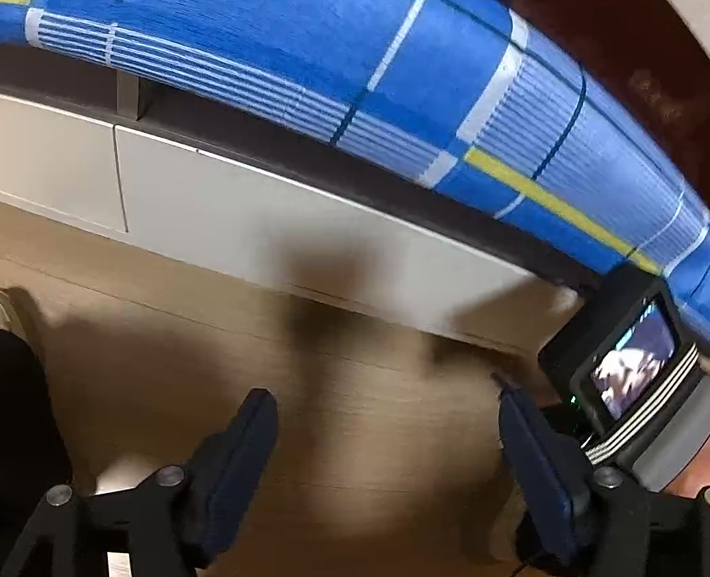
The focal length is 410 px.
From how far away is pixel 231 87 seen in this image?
0.123 m

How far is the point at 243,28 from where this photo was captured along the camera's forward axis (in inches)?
4.33

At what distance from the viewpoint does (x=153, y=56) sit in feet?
0.366

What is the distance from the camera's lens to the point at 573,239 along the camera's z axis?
17.6 centimetres

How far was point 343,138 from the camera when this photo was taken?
0.139 metres

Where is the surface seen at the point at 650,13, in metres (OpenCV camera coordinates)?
(0.118, -0.114, 0.104)

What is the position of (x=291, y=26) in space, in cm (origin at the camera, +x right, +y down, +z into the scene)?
(-2.2, -8.5, 11.2)

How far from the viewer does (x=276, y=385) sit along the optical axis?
354 mm

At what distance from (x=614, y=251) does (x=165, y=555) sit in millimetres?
224

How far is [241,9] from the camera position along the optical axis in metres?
0.106

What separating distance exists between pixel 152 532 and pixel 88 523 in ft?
0.062

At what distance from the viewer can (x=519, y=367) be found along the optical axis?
474mm

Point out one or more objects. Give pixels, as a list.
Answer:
- dark red rectangular box (582, 2)
- light shoe (0, 307)
- pale wooden floor (331, 386)
